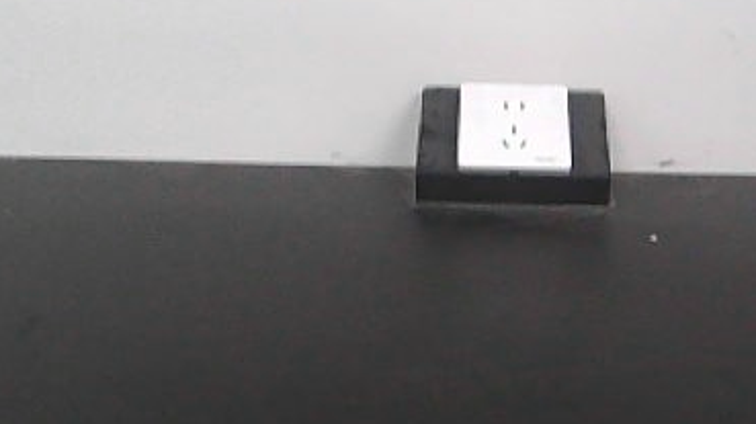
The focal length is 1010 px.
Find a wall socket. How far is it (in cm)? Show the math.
Pixel: (513, 128)
Edge pixels: (457, 129), (568, 129)
Span in pixels = 568 - 457 = 111 px
Actual span ≈ 8.5 cm
Depth = focal length × actual span / span in pixels = 1010 × 8.5 / 111 = 77.3 cm
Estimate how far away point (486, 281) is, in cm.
63.1
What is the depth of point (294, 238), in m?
0.683
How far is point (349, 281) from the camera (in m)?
0.624
